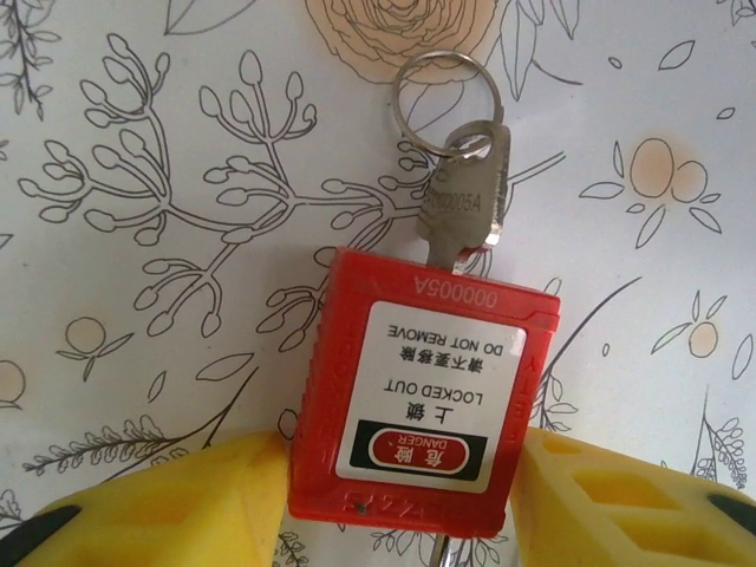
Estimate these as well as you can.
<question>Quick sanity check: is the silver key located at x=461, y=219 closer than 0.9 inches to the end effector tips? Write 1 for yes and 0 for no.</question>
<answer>0</answer>
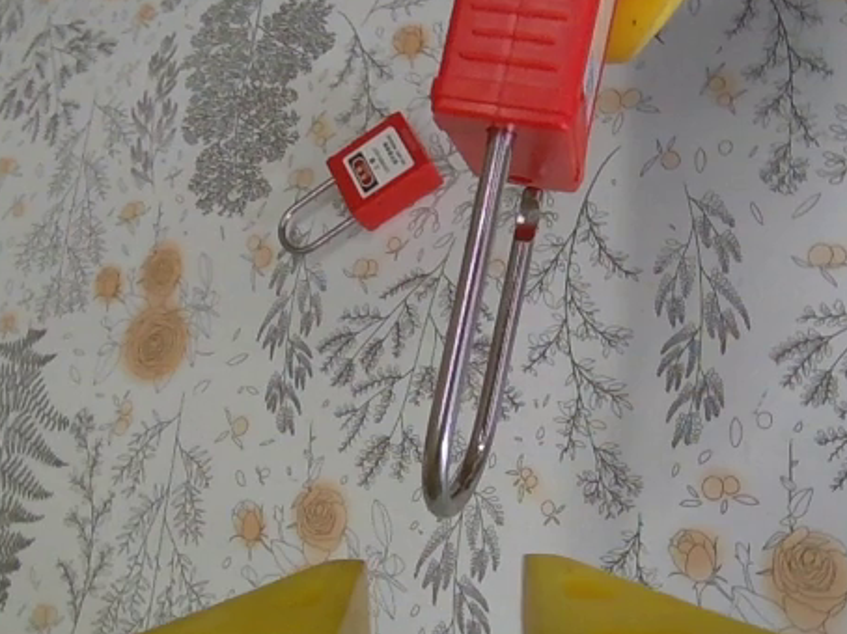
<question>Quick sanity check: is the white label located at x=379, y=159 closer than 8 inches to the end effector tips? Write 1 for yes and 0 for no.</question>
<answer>0</answer>
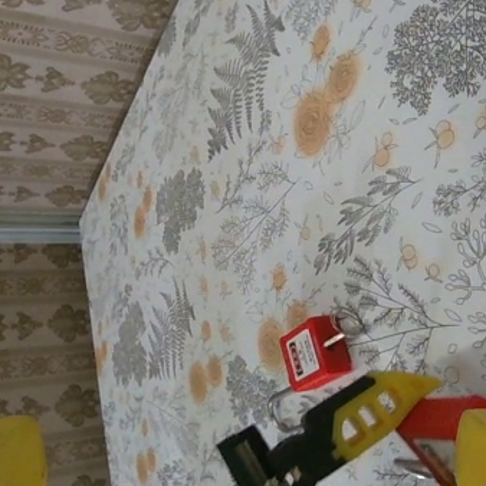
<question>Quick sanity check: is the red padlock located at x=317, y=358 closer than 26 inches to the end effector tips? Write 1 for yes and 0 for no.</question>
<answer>1</answer>
